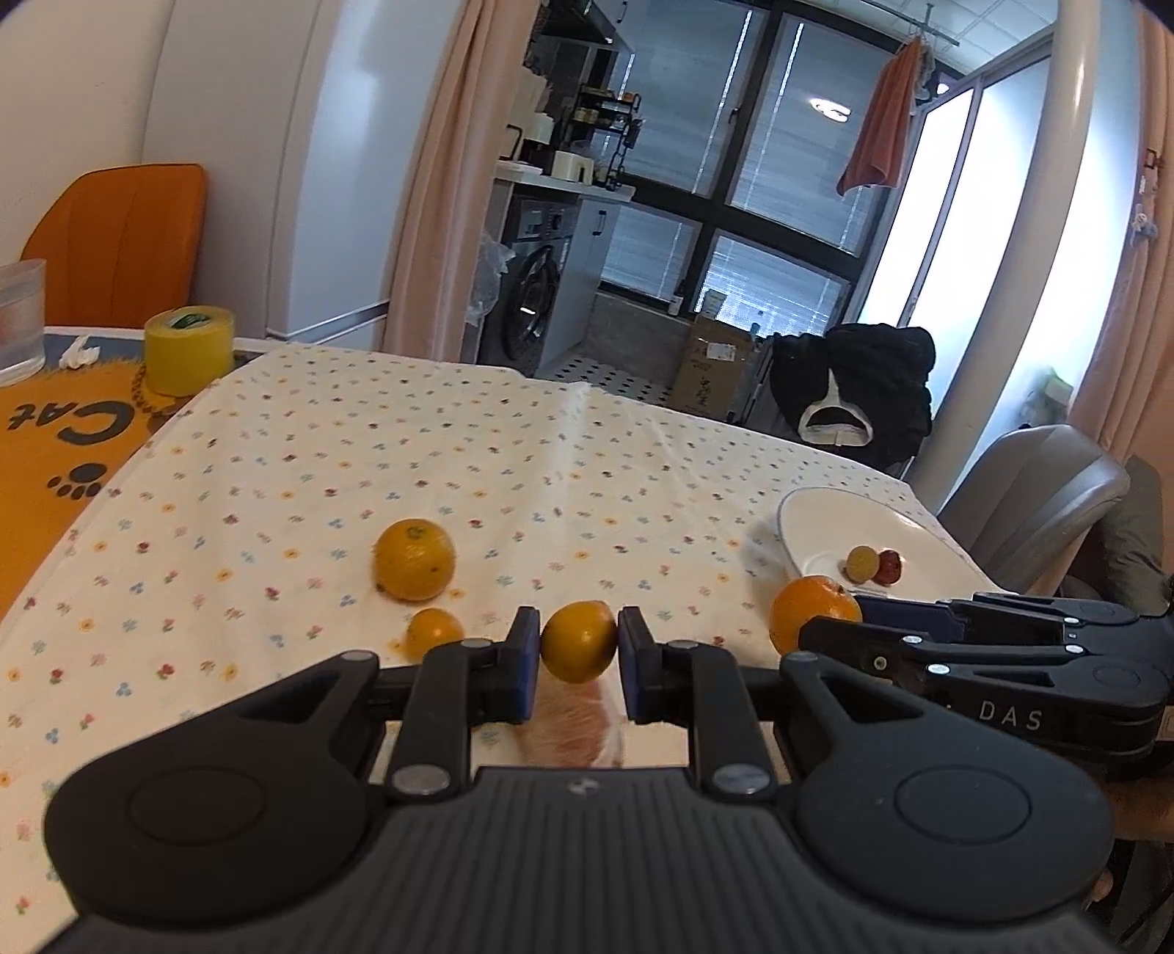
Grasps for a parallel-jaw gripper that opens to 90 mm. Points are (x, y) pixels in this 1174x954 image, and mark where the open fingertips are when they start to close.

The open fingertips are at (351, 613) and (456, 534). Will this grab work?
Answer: Yes

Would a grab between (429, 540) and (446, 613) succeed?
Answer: Yes

